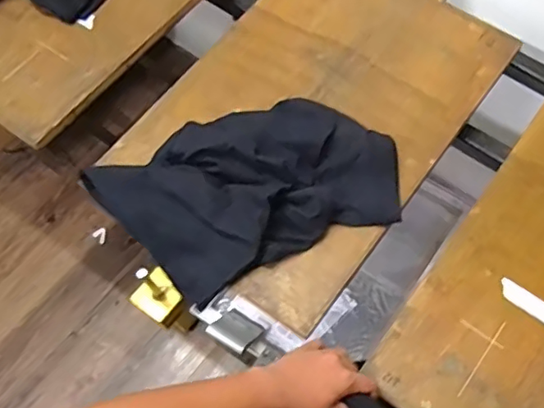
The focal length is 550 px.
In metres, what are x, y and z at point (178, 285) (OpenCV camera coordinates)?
(-0.121, 0.114, 0.746)

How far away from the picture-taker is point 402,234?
144.7 cm

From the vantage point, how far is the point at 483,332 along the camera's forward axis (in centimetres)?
67.4

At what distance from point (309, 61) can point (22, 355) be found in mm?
1214

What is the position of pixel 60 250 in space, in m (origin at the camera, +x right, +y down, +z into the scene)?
(-0.636, 0.159, 1.759)

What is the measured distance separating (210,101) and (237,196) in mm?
210

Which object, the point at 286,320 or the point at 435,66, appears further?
the point at 435,66

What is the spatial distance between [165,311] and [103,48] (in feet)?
1.49

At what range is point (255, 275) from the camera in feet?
2.44

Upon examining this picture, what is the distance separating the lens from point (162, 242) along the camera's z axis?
2.466 ft

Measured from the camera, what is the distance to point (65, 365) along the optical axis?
5.101 feet

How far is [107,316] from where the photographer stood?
5.307 feet

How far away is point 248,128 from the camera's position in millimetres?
815

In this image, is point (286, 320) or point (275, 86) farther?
point (275, 86)

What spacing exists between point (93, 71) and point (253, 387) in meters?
0.59

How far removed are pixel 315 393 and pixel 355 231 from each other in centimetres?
25.5

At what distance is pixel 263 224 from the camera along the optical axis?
0.72 metres

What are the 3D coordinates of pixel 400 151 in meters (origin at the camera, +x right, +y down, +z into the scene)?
(0.195, -0.073, 0.814)

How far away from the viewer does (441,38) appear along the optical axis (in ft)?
3.00

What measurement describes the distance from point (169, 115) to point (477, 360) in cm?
56.8
